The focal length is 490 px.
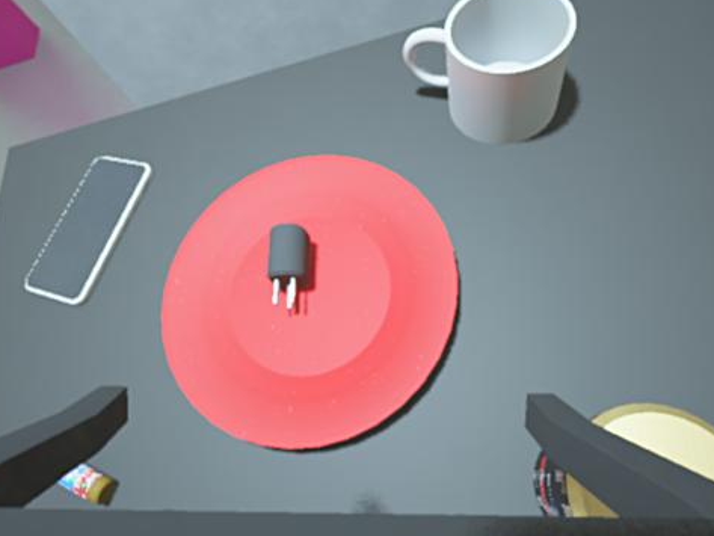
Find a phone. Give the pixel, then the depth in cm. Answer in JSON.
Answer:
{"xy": [89, 230], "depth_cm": 43.7}

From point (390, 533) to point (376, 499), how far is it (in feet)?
0.952

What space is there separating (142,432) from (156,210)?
19.2cm

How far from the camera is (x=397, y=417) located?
1.083ft

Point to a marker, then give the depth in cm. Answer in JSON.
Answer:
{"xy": [89, 485], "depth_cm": 33.8}

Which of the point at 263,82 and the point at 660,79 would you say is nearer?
the point at 660,79

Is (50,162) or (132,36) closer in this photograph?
(50,162)

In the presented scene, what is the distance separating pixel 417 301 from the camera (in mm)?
345

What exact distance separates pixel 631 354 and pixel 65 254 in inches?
17.96

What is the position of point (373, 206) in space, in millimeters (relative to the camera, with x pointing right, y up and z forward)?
(13, 49, 382)

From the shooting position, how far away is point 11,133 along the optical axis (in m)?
1.957

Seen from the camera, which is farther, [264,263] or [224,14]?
[224,14]

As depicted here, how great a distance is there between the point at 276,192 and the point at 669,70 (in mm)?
328

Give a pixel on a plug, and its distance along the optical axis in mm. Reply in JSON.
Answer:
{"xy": [289, 260], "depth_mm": 346}

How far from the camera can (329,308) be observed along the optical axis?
1.196 feet

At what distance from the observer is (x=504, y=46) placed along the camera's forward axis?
40.0 centimetres

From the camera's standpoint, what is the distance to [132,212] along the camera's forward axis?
1.451 feet

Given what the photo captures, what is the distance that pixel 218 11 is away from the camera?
694 mm

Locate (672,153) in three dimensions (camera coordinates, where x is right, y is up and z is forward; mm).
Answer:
(231, 84, 359)

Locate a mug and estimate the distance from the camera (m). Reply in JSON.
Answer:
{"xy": [501, 43], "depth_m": 0.398}

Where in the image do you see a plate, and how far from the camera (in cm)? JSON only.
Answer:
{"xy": [337, 320], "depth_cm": 36.0}

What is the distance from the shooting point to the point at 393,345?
339 mm
